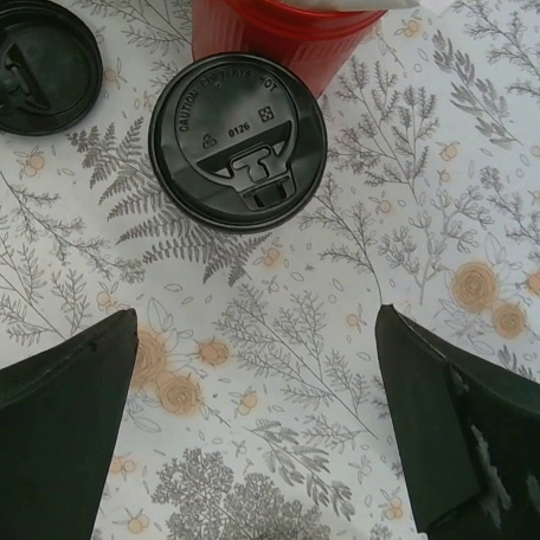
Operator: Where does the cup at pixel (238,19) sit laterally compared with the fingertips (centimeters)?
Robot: Probably 1.0 cm left.
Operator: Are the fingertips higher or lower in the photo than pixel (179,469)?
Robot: In the photo, the fingertips appear higher than pixel (179,469).
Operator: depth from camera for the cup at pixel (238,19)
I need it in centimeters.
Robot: Close to 21.2 cm.
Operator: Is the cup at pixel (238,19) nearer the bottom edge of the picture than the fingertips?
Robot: No.
